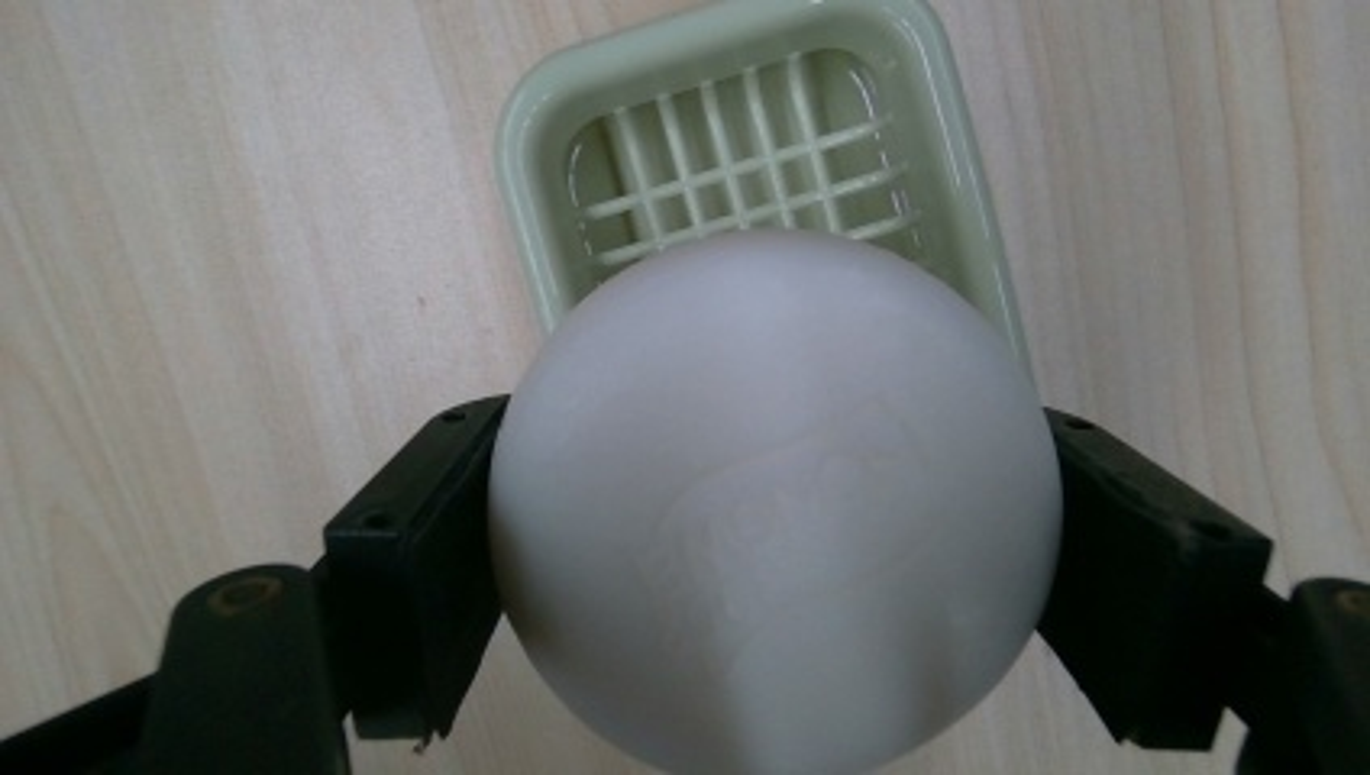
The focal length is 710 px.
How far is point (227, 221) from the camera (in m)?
0.165
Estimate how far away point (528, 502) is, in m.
0.070
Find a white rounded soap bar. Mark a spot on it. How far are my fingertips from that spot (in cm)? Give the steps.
Where the fingertips would meet: at (739, 428), depth ≈ 11.2 cm
White rounded soap bar: at (777, 485), depth ≈ 6.5 cm
Forward = object depth − fingertip depth = 6.5 − 11.2 = -4.7 cm
Right of the fingertips ≈ 0.0 cm
Down from the fingertips ≈ 0.3 cm
Straight-line distance = √(forward² + right² + down²) = √((-4.7)² + 0.0² + 0.3²) = 4.7 cm
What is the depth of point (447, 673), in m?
0.070
